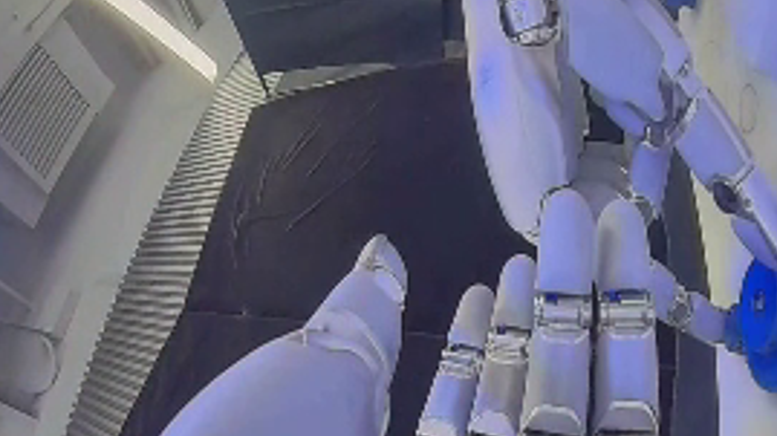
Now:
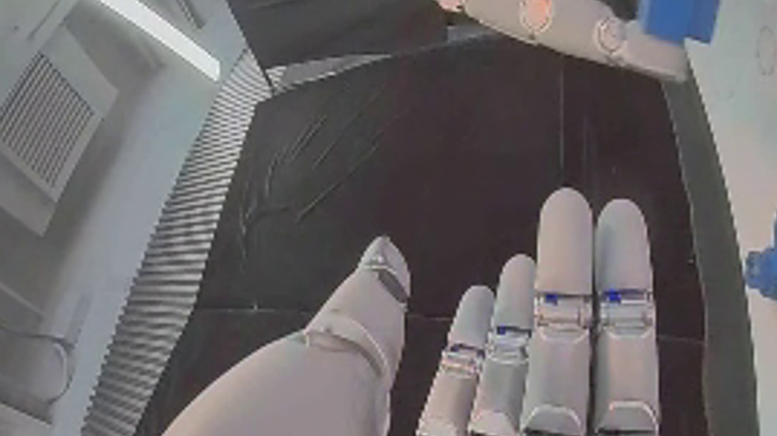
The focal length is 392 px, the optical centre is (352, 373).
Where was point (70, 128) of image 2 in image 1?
[65, 121]
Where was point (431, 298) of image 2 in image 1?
[417, 313]
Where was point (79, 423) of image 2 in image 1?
[65, 418]
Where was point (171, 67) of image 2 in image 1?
[169, 65]
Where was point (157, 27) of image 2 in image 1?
[155, 25]
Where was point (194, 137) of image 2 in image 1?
[189, 137]
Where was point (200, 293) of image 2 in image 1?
[190, 294]
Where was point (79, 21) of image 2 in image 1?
[78, 14]
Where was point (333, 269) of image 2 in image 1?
[324, 278]
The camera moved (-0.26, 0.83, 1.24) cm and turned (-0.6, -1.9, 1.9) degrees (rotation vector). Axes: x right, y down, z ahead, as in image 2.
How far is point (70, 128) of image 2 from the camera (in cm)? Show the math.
Same point in image 1: (65, 121)
Lens distortion: too large to triangulate
Estimated depth ≈ 162.4 cm
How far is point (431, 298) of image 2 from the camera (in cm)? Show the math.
Same point in image 1: (417, 313)
Lens distortion: too large to triangulate
Estimated depth ≈ 78.3 cm
